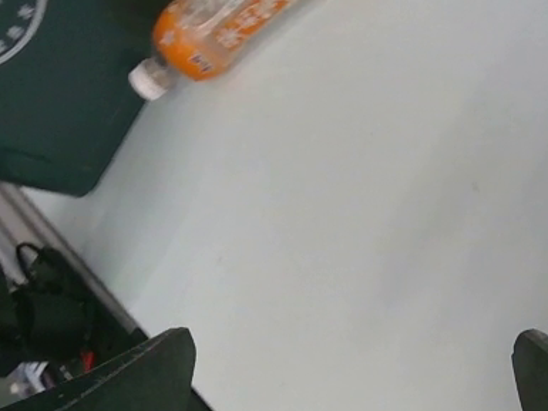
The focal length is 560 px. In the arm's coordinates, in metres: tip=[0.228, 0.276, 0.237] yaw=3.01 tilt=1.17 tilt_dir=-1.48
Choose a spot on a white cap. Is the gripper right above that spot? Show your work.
White cap: at (148, 80)
Spot straight below the gripper: (527, 374)
Error right in the picture ≈ -0.284 m
Error up in the picture ≈ 0.252 m
Picture right, in the arm's axes = (cos(yaw), sin(yaw)) = (cos(3.01), sin(3.01)) = (-0.991, 0.131)
Picture up, in the arm's axes = (-sin(yaw), cos(yaw)) = (-0.131, -0.991)
Move = error right · picture right + error up · picture up = -0.284 · (-0.991, 0.131) + 0.252 · (-0.131, -0.991) = (0.248, -0.287) m
Target = tip + move = (0.228, 0.276) + (0.248, -0.287) = (0.476, -0.011) m
Length of the move = √(0.248² + (-0.287)²) = 0.379 m
Lined up (within 0.02 m)? 0.379 ≥ 0.02, so no
